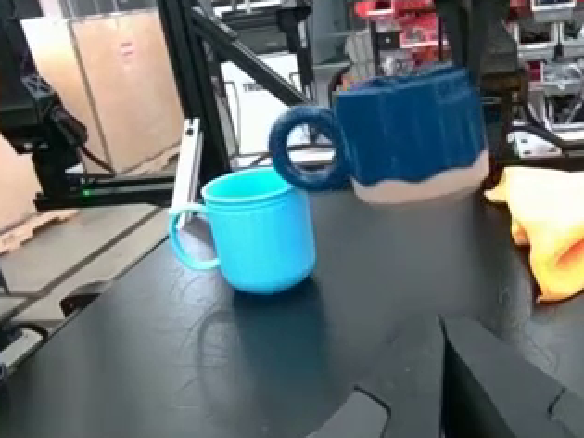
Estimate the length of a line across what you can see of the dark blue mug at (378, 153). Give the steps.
Real span: about 8.5 cm
Endpoints: (367, 82), (387, 202)
Span in pixels = sqrt((387 - 367)^2 + (202 - 82)^2) = 122 px
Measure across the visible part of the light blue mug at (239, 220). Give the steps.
Real span: about 10.8 cm
Endpoints: (232, 174), (250, 291)
Span in pixels = sqrt((250 - 232)^2 + (291 - 174)^2) = 118 px
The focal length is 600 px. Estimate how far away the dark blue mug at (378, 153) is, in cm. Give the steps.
Distance from the camera = focal length * real span / span in pixels = 600 * 8.5 / 122 = 41.8 cm
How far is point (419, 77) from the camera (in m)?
0.404
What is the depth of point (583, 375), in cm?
36.7
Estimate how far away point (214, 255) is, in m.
0.617
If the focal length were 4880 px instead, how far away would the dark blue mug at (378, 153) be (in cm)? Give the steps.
Distance from the camera = focal length * real span / span in pixels = 4880 * 8.5 / 122 = 340.0 cm
